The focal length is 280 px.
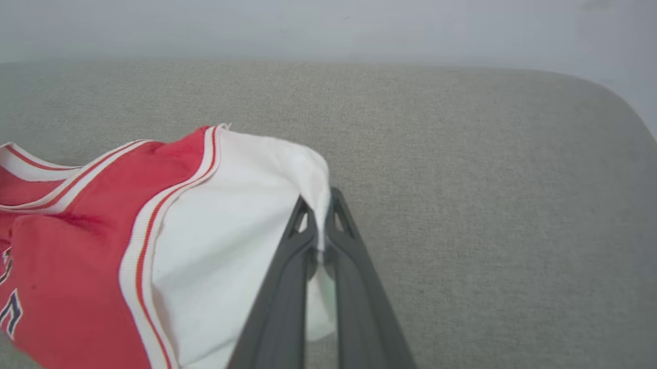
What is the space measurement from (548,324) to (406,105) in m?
0.225

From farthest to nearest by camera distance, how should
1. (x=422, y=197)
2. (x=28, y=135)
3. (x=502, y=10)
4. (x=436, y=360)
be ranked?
(x=502, y=10) > (x=28, y=135) > (x=422, y=197) > (x=436, y=360)

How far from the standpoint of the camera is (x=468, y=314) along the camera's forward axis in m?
0.201

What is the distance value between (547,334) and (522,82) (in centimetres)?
28.1

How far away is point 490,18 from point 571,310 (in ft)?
1.383

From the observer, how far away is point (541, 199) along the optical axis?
24.5 cm

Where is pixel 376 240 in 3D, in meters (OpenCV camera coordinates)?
(0.038, 0.044, 0.224)

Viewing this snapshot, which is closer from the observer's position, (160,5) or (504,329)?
(504,329)

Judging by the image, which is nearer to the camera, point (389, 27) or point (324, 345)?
point (324, 345)

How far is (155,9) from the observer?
455 millimetres

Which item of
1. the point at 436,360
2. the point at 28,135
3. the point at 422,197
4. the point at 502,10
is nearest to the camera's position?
the point at 436,360

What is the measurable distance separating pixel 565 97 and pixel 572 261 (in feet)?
0.687

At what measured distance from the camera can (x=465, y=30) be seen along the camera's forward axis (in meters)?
0.447

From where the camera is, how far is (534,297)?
0.676ft

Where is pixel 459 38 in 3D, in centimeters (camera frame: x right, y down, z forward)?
(21.5, -24.1, 45.9)

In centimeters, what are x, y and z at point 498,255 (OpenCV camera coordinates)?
(13.1, 5.5, 22.1)

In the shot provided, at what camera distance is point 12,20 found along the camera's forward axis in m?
0.483

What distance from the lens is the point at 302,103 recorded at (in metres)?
0.310

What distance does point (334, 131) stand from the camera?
284 millimetres

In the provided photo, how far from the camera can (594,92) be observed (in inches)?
13.27

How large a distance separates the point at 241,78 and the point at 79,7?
40.2 cm

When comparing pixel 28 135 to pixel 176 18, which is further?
pixel 176 18

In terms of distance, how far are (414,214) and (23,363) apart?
0.318 m
